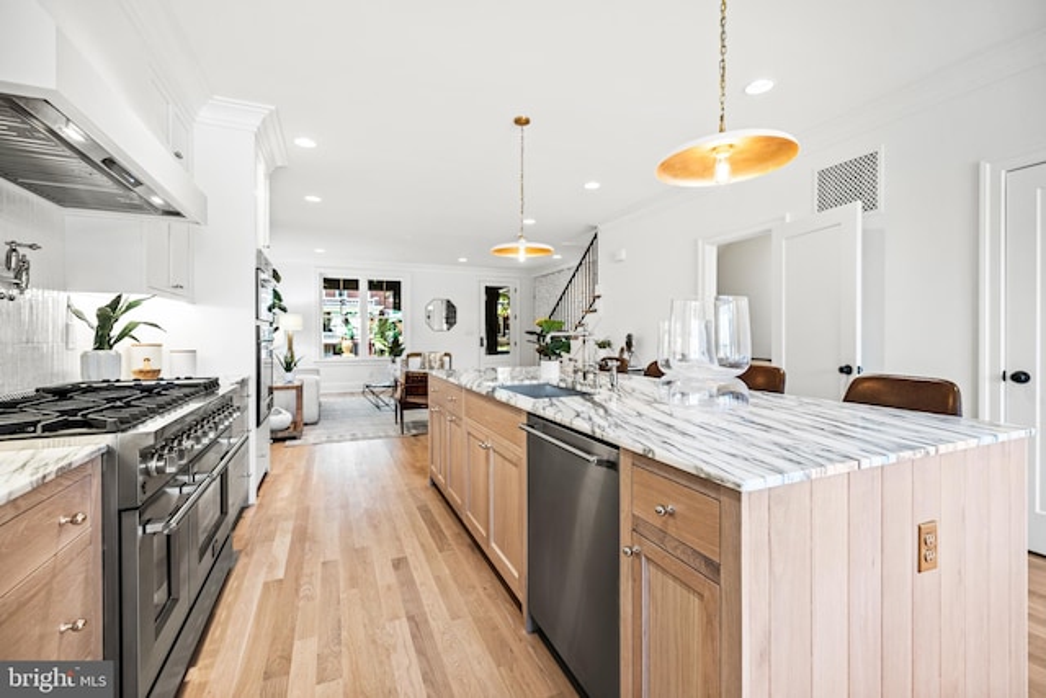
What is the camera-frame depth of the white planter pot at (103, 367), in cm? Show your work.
Edge pixels: (80, 365), (121, 365)
Physical size parallel to the image plane ≈ 20.1 cm
Size in the image = 121 - 80 = 41 px
Focal length ≈ 470 px
Depth = focal length * physical size / size in the image = 470 * 20.1 / 41 = 230.4 cm
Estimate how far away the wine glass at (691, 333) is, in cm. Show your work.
Edge pixels: (692, 299), (692, 375)
Physical size parallel to the image plane ≈ 25.7 cm
Size in the image = 375 - 299 = 76 px
Depth = focal length * physical size / size in the image = 470 * 25.7 / 76 = 158.9 cm
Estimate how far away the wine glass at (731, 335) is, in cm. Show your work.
Edge pixels: (731, 295), (734, 375)
Physical size parallel to the image plane ≈ 26.6 cm
Size in the image = sqrt((734 - 731)^2 + (375 - 295)^2) = 80 px
Depth = focal length * physical size / size in the image = 470 * 26.6 / 80 = 156.3 cm
